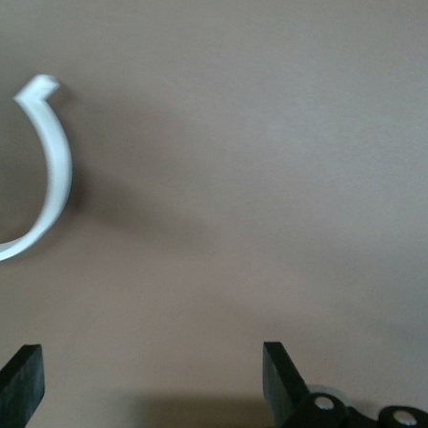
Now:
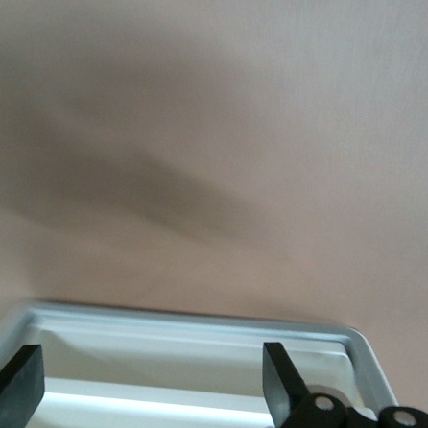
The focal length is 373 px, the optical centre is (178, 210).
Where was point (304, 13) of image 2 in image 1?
[351, 299]
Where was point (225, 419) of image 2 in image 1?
out of view
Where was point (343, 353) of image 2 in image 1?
out of view
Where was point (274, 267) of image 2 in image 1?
out of view
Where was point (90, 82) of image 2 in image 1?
[207, 332]
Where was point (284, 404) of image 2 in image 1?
on the gripper
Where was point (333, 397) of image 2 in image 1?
on the gripper
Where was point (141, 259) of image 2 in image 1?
out of view
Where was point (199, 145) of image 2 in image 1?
hidden
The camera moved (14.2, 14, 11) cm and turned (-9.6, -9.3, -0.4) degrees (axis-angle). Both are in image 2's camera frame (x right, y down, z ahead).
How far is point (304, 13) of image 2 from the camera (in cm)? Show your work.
Match in image 1: (351, 299)
Lens distortion: small
Without the rotation = (351, 299) rotated by (9.6, 9.3, 0.4) degrees = (425, 242)
Parallax in y = 242 − 13 = 229 px
Pixels from centre = 242 − 210 = 32 px
Depth = (focal length × move down − pixels from centre × move ahead) / parallax = (373 × 14 − 32 × 11) / 229 = (5222 − 352) / 229 = 4870 / 229 = 21.3 cm
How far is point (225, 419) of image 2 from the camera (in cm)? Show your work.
Match in image 1: out of view, so can't triangulate
Depth by eye ≈ 23.3 cm
